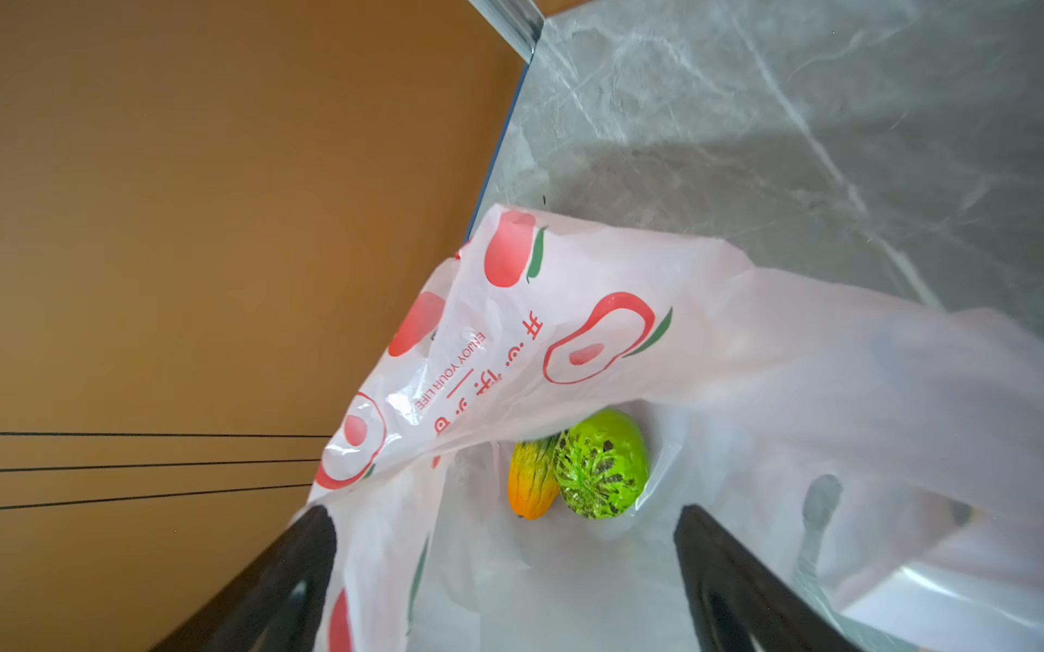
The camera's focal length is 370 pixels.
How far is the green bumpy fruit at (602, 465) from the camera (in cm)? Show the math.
Physical size ≈ 6.5 cm
Edge pixels: (560, 487), (645, 445)
Size in pixels = √((645 − 560)² + (487 − 445)²) = 95 px
Distance from the camera = focal length × physical size ÷ size in pixels = 370 × 6.5 ÷ 95 = 25.3 cm
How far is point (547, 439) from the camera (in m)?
0.30
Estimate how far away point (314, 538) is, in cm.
8.6
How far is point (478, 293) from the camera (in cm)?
24.8
